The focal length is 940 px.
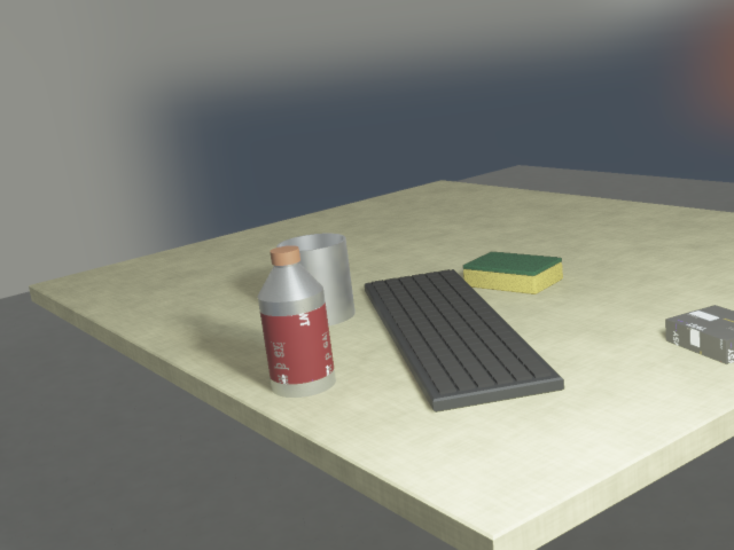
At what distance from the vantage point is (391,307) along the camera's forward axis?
1176 mm

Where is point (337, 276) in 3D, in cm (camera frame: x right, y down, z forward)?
(-3.7, 0.2, 118.1)

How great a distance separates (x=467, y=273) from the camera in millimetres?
1272

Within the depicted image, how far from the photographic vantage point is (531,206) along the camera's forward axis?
1.712 meters

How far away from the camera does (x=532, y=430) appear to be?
0.838 m

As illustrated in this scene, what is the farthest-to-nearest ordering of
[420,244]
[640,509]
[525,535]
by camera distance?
[640,509] → [420,244] → [525,535]

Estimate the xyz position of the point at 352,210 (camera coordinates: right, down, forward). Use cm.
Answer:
(-2.8, -12.9, 187.2)

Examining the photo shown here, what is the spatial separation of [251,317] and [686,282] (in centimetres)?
56.3

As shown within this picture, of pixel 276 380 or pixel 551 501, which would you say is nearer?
pixel 551 501

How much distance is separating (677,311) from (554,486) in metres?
0.429

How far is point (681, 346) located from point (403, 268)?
514 mm

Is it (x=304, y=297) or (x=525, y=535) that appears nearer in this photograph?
(x=525, y=535)

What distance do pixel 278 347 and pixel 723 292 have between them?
0.549m

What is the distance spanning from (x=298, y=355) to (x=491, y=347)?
0.676 feet

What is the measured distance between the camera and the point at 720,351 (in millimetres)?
929

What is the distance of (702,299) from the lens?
111.9 cm

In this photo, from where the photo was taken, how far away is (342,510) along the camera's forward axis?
8.231ft

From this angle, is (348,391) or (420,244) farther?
(420,244)

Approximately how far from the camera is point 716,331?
37.15 inches

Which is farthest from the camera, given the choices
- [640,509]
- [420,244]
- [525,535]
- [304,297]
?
[640,509]

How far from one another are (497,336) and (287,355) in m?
0.238

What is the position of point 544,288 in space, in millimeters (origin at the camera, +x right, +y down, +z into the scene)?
(230, 17, 1224)

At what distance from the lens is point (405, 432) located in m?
0.864
